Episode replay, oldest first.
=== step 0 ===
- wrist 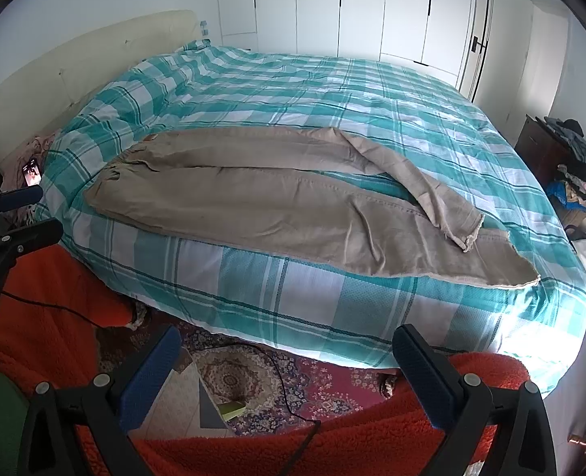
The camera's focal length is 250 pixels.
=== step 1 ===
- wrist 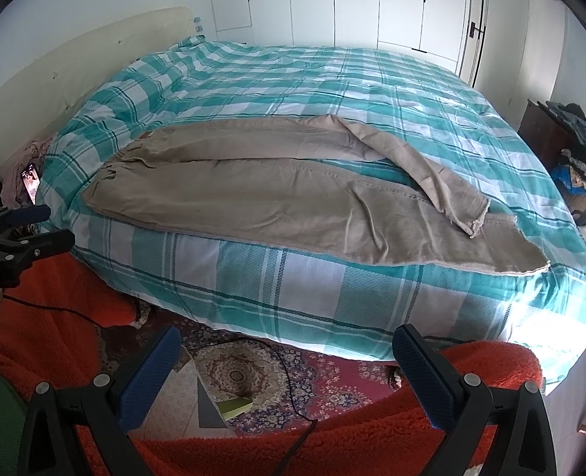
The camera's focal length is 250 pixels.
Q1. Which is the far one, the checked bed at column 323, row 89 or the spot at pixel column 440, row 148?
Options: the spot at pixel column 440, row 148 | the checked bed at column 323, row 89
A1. the checked bed at column 323, row 89

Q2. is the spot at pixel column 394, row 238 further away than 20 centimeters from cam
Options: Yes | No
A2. Yes

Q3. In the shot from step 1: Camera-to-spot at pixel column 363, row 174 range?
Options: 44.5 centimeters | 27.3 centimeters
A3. 44.5 centimeters

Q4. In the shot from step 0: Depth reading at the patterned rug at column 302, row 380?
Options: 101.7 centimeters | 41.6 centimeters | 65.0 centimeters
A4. 65.0 centimeters

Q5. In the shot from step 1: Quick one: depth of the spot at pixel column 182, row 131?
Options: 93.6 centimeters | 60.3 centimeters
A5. 60.3 centimeters

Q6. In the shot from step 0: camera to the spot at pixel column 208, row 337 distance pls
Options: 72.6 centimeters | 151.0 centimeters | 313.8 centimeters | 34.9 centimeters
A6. 72.6 centimeters

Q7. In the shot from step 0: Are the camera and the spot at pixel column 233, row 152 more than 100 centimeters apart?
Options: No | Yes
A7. No

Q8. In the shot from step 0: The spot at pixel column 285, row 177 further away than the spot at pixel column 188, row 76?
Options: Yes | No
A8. No

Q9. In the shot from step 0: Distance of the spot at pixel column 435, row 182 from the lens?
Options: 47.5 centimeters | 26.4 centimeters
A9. 47.5 centimeters

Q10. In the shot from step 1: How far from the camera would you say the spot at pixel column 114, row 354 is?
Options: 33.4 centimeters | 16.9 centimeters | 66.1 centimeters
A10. 66.1 centimeters

